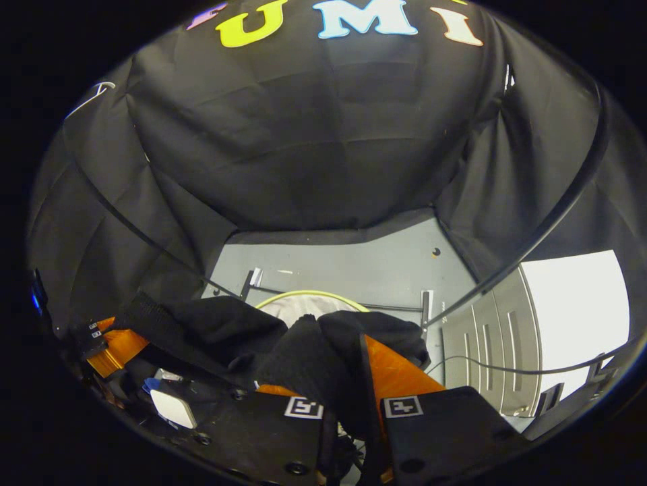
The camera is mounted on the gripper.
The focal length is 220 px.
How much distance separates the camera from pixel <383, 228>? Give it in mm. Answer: 1122 mm
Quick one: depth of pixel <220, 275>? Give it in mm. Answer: 1006 mm
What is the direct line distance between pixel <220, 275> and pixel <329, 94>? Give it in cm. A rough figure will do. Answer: 102 cm
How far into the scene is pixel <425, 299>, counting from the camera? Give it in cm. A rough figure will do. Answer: 83 cm
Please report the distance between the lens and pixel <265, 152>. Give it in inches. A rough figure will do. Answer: 30 in
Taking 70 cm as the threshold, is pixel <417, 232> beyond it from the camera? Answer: yes
